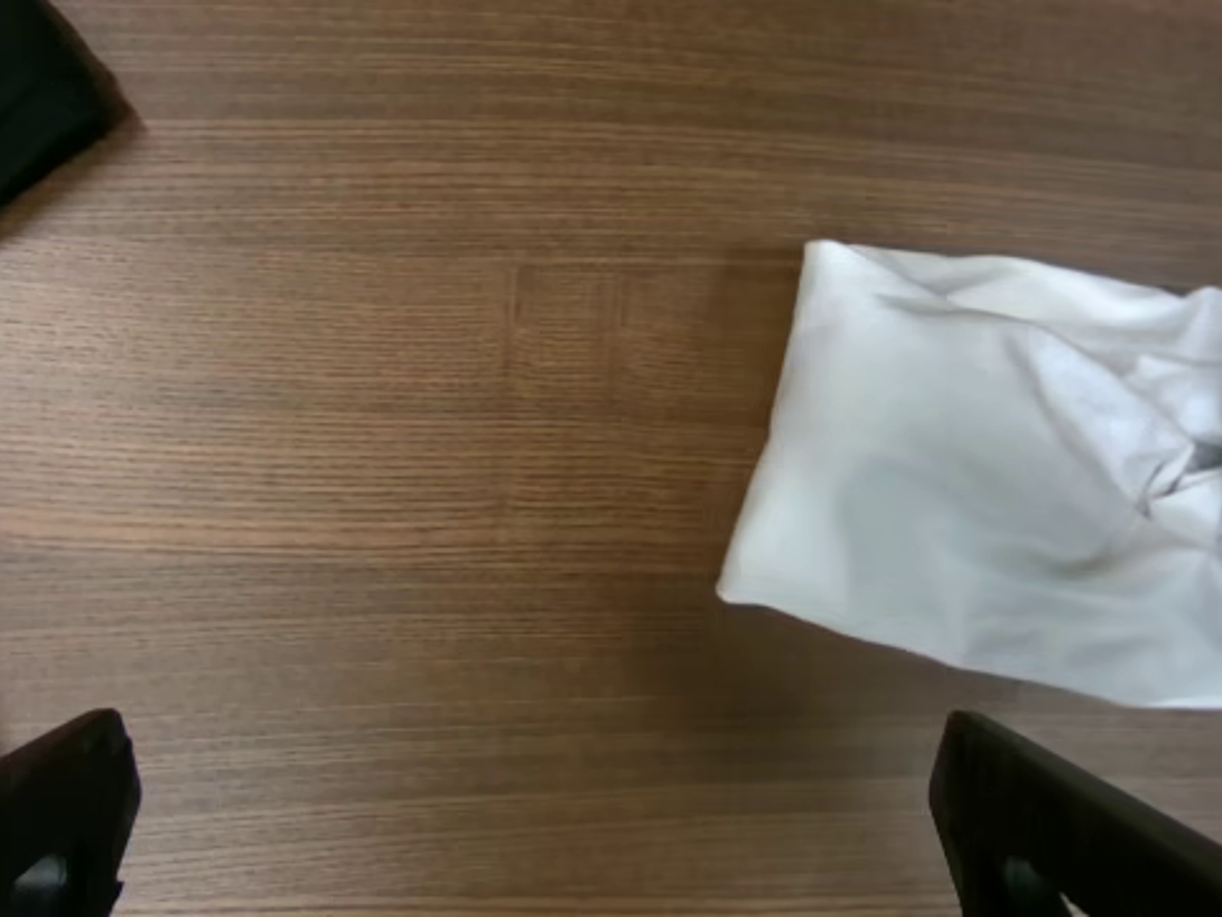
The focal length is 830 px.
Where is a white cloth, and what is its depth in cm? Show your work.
Pixel: (1052, 500)
Edge pixels: (1026, 678), (1095, 279)
Span in the image = √((1095 - 1026)² + (678 - 279)²) = 405 px
Physical span ≈ 14.4 cm
Depth = focal length × physical span / span in the image = 830 × 14.4 / 405 = 29.5 cm
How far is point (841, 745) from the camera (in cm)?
30.4
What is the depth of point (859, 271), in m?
0.275
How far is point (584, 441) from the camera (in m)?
0.280
